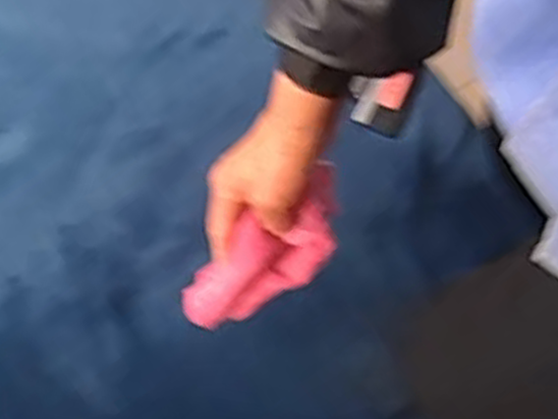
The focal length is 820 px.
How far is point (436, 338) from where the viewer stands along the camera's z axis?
0.682 metres

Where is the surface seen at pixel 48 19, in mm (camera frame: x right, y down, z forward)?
(-256, -209, 915)

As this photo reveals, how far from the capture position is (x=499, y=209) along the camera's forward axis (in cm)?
84.4

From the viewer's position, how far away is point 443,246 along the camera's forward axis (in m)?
0.839

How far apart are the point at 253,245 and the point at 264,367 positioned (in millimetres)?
233

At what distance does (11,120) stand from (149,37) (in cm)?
17.7

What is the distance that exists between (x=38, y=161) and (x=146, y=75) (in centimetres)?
15.1

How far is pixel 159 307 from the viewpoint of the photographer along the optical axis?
32.19 inches

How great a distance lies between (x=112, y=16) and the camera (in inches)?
36.46

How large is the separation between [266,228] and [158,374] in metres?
0.266

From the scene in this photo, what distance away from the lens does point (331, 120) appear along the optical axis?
0.554 metres

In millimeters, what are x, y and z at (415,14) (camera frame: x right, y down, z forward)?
(84, -119, 512)

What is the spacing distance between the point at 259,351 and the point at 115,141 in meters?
0.271

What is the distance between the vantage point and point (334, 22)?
0.498 m

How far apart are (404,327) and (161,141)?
1.056 feet

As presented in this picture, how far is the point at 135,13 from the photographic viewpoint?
3.053 feet

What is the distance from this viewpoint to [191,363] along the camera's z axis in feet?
2.626

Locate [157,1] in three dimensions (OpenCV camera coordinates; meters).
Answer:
(-0.138, -0.234, 0.936)
